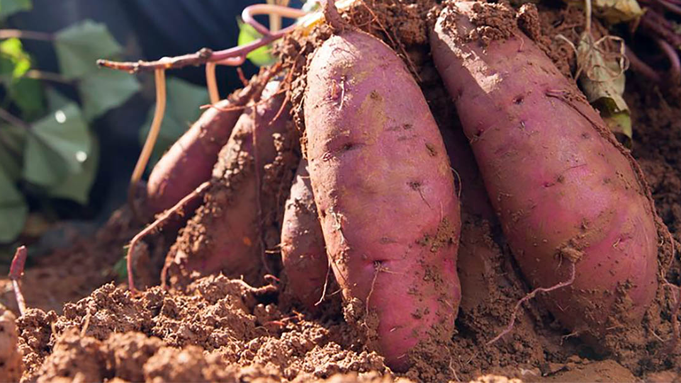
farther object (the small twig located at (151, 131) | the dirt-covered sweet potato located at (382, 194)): The small twig
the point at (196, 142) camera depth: 633 mm
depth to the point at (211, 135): 629 mm
